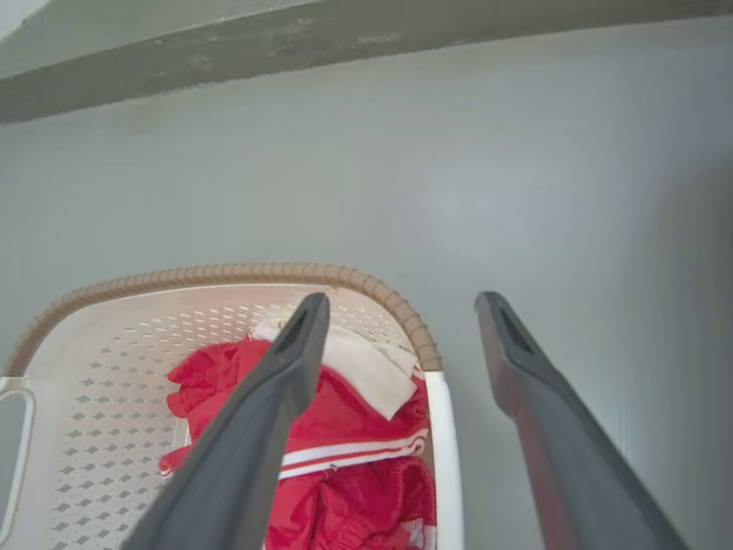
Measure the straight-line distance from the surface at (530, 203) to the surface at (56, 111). 68.1 centimetres
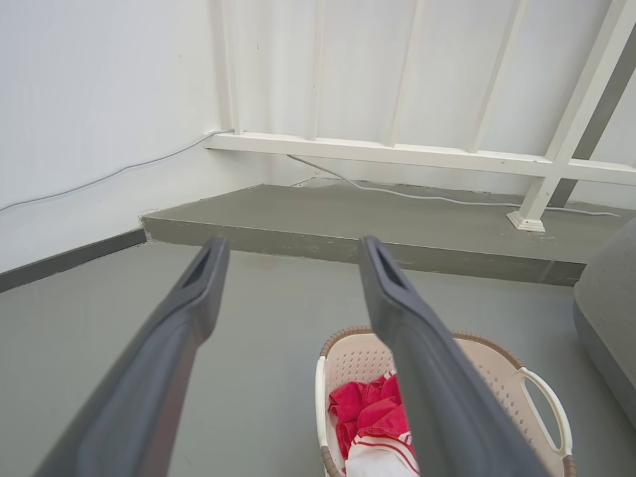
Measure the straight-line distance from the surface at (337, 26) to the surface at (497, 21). 39.2 centimetres
